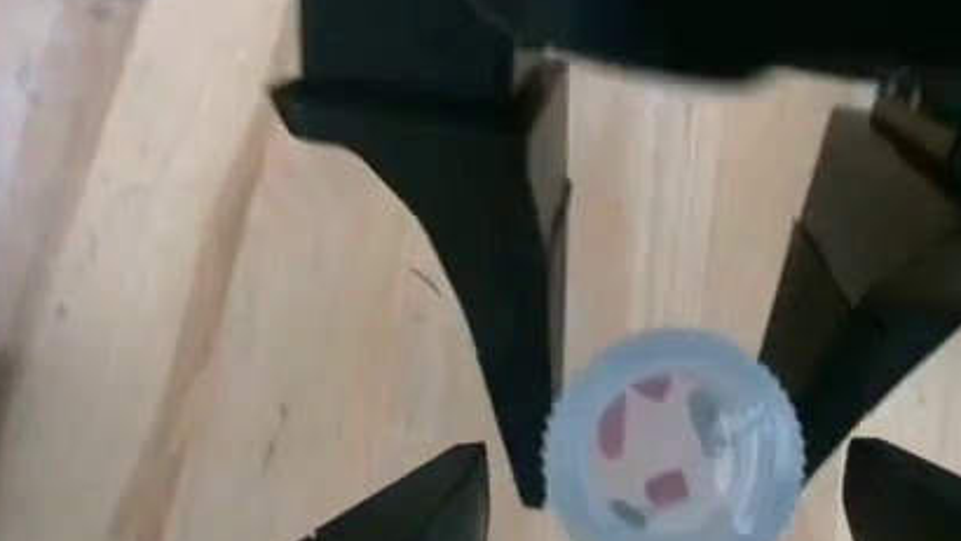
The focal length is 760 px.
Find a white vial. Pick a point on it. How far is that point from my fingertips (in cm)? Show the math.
Where the fingertips would meet: pixel (666, 468), depth ≈ 10.9 cm
White vial: pixel (673, 467), depth ≈ 8.9 cm
Ahead = object depth - fingertip depth = 8.9 - 10.9 = -2.0 cm
Right of the fingertips ≈ -0.1 cm
Down from the fingertips ≈ -0.4 cm
Straight-line distance = √(ahead² + right² + down²) = √((-2.0)² + (-0.1)² + (-0.4)²) = 2.0 cm
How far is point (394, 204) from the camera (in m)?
0.226
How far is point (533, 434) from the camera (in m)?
0.115
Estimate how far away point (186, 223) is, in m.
0.216
